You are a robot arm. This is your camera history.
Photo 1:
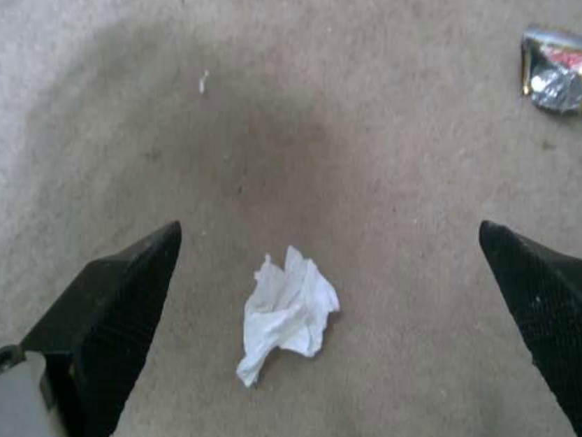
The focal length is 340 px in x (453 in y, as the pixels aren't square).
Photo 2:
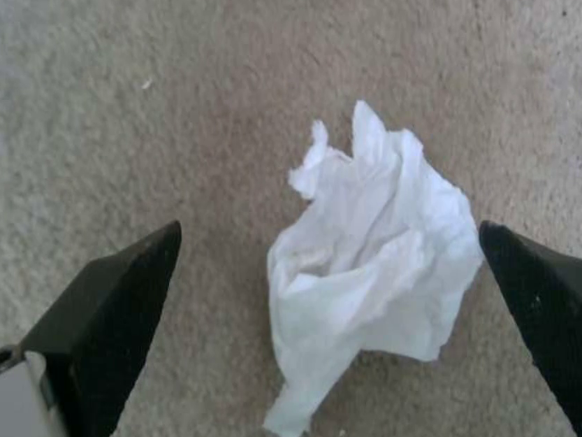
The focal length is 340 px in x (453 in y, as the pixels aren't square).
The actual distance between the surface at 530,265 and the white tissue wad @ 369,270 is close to 44mm.
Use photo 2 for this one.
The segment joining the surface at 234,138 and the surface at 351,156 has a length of 45mm.
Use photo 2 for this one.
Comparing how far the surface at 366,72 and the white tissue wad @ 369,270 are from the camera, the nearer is the white tissue wad @ 369,270.
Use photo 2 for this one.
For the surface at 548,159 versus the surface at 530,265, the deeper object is the surface at 548,159.
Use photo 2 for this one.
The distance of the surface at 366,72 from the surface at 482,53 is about 48mm.
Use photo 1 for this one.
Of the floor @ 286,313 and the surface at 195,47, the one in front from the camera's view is the floor @ 286,313.
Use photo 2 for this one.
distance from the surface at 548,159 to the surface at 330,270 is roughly 96mm
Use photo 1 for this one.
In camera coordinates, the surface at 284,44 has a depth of 348mm.
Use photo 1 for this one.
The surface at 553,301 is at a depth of 84mm.
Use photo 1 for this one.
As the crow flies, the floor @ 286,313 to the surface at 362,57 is 203mm.
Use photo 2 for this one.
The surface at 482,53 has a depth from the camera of 138mm.
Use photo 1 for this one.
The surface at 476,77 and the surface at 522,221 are 113mm apart.
